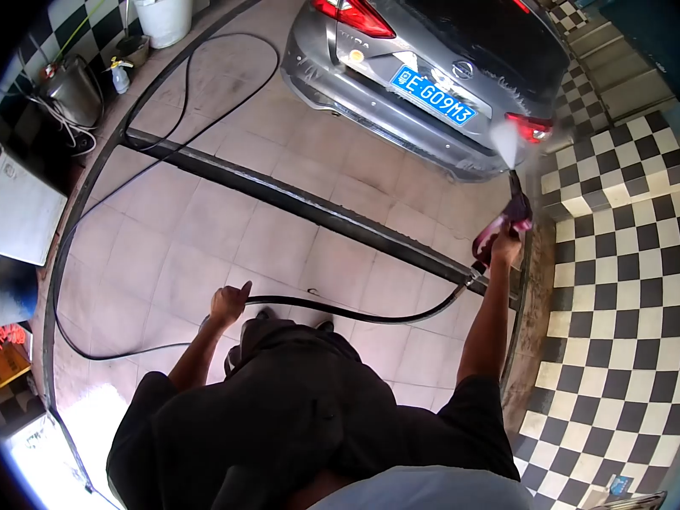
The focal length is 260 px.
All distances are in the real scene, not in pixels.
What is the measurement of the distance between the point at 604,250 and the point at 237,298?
307.1 centimetres

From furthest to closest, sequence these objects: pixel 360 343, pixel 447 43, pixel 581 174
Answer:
pixel 581 174, pixel 360 343, pixel 447 43

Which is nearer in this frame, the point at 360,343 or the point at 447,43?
the point at 447,43

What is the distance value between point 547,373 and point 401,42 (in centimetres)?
295.6

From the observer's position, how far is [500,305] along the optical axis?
42.2cm

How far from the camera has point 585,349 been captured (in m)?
1.550

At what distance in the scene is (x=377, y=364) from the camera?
5.043ft

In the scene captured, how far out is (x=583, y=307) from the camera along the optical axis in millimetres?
1706

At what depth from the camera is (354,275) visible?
4.943 ft

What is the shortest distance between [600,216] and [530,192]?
867 mm

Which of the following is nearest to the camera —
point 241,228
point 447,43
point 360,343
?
point 447,43

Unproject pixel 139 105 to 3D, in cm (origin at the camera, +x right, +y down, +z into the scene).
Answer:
(-134.1, -96.9, 112.4)

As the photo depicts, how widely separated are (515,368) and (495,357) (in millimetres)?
2144

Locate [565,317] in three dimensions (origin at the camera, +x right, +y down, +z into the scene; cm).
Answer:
(228.4, 64.8, 188.1)

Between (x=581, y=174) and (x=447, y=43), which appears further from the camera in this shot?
(x=581, y=174)

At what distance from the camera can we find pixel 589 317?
162.7 cm

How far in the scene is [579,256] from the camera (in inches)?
73.62

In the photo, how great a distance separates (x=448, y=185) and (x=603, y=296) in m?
1.978

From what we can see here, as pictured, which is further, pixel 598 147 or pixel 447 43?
pixel 598 147

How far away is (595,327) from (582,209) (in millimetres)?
1228

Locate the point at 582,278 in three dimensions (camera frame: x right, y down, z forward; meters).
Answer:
(2.449, 0.238, 1.794)

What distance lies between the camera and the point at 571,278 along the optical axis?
6.265 feet

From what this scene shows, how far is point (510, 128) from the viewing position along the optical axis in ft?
2.988
